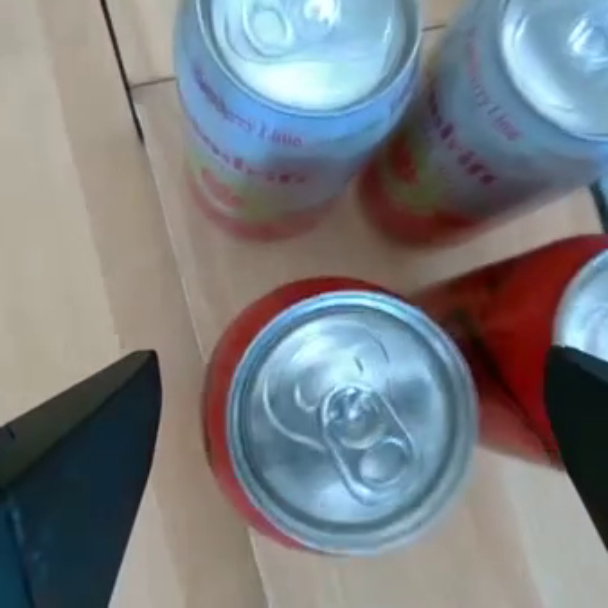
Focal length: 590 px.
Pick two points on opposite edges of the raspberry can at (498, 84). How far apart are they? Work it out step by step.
True size ≈ 5.8 cm
Endpoints: (446, 32), (594, 181)
Apparent size = √((594 - 446)² + (181 - 32)²) = 210 px
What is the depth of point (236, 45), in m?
0.13
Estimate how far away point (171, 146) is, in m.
0.25
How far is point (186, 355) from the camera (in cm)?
28.3
